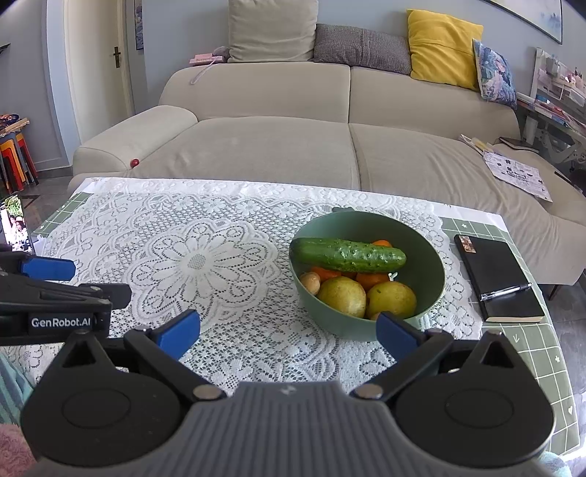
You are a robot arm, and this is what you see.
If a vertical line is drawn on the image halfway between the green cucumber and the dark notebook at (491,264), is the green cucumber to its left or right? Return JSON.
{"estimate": "left"}
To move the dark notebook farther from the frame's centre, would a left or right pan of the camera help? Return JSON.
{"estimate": "left"}
